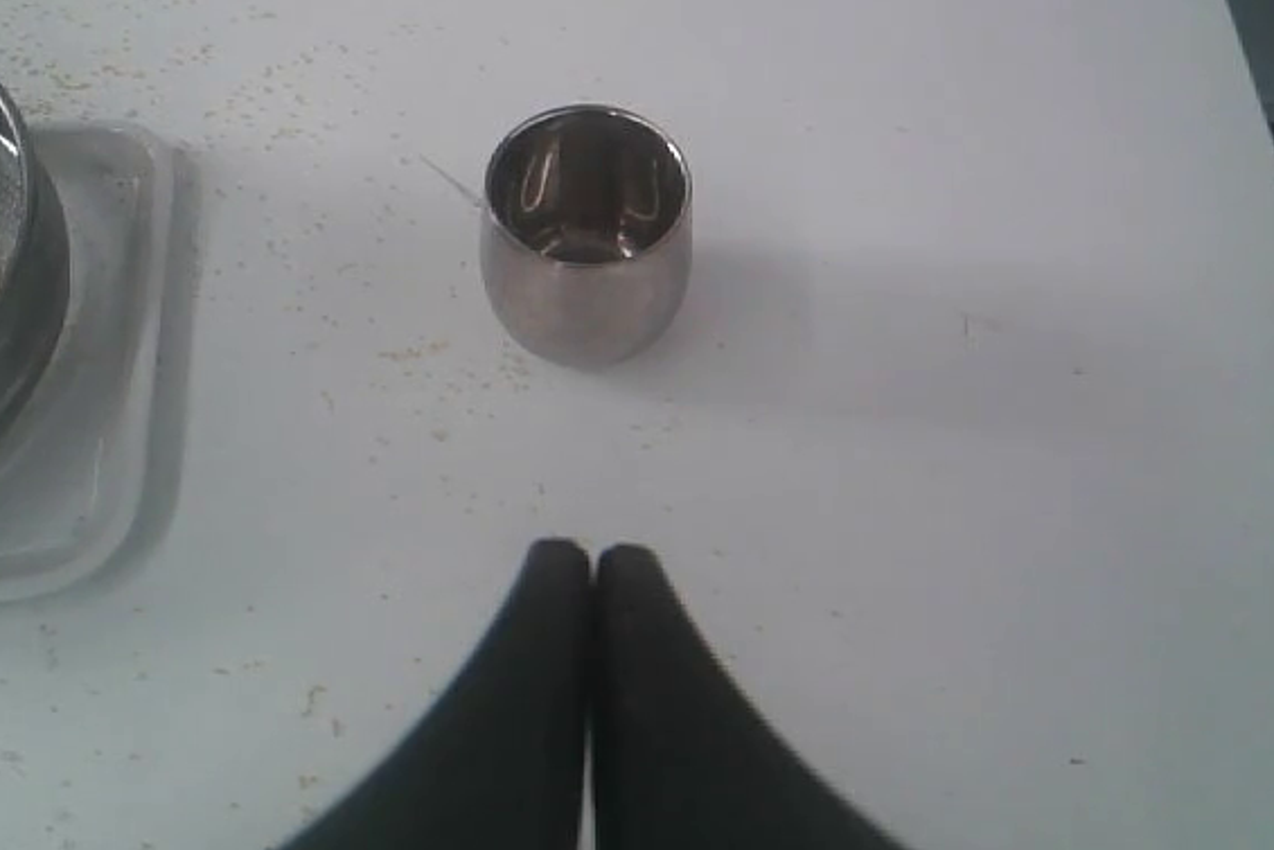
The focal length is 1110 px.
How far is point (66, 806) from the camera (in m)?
0.338
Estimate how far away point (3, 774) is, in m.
0.342
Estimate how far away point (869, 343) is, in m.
0.420
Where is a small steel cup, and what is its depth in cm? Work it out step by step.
Position in the image: (589, 183)
Edge pixels: (586, 104), (586, 366)
Apparent size = 366 − 104 = 262 px
Physical size ≈ 9.1 cm
Depth = focal length × physical size / apparent size = 1110 × 9.1 / 262 = 38.6 cm
